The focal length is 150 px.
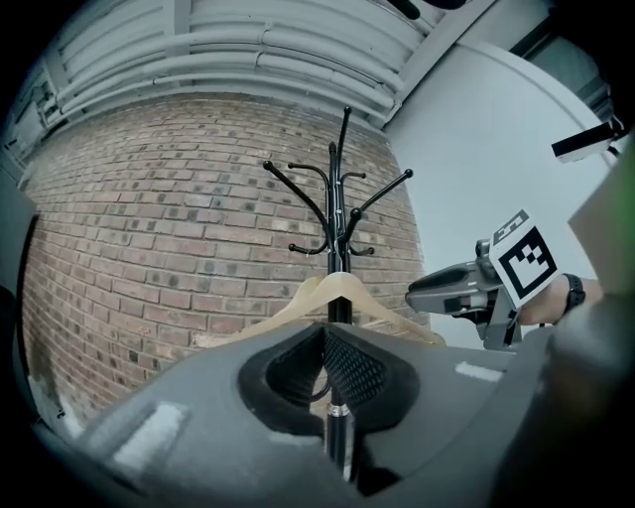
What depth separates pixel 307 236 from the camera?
0.554 meters

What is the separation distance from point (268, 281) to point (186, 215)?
377 mm

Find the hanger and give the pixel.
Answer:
(342, 287)

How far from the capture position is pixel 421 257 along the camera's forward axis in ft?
2.494

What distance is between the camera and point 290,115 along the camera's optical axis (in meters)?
0.738

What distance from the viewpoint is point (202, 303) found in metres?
0.375

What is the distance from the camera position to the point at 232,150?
0.540 m

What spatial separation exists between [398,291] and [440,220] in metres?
0.468

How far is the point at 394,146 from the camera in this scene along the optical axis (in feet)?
3.308

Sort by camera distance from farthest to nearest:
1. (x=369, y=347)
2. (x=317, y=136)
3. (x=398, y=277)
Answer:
(x=317, y=136), (x=398, y=277), (x=369, y=347)

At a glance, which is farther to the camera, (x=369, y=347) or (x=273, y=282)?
(x=273, y=282)

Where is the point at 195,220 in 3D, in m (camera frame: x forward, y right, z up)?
(0.424, -0.422, 0.107)

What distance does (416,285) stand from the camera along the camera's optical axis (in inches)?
8.15

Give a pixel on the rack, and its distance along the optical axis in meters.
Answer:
[339, 213], 0.351 meters

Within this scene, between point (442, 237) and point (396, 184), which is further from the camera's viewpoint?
point (442, 237)

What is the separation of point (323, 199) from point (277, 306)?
462mm

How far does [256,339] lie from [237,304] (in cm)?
41.4

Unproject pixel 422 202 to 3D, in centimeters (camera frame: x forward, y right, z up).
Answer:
(79.8, 64.1, 30.5)

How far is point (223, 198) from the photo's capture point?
47.7 centimetres
